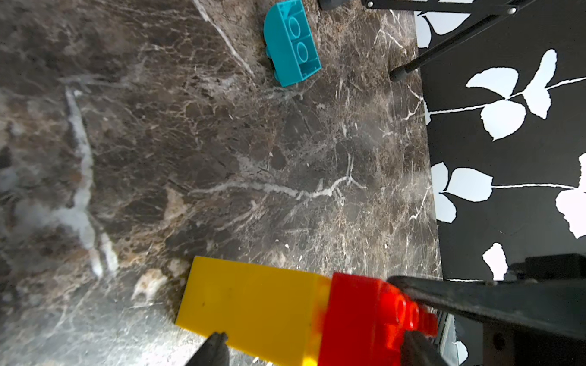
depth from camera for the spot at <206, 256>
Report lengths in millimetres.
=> Roughly 162 millimetres.
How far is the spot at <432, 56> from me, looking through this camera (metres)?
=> About 0.383 metres.
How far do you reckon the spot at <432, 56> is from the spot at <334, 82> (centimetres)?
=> It comes to 18.8 centimetres.
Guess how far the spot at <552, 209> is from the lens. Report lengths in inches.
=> About 22.6 inches from the camera.
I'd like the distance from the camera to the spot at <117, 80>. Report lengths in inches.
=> Close to 5.2 inches.
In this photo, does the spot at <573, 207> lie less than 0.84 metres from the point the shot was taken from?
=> Yes.
